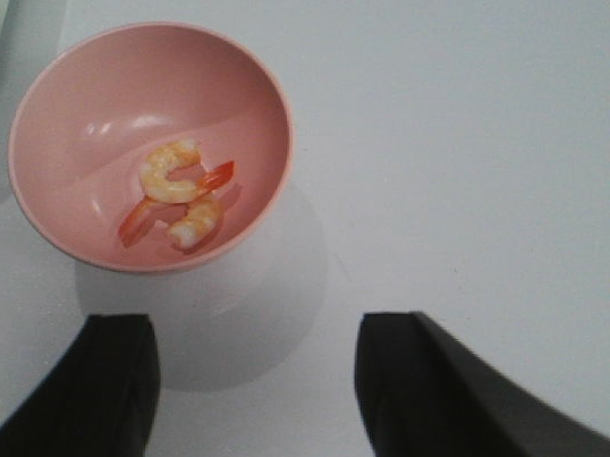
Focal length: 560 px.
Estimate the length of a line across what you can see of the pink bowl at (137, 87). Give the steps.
Actual size ≈ 13.2 cm
Edges: (9, 147), (290, 147)
Size in the image = 290 − 9 = 281 px
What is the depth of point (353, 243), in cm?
31.1
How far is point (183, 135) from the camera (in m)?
0.320
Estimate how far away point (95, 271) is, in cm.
30.4
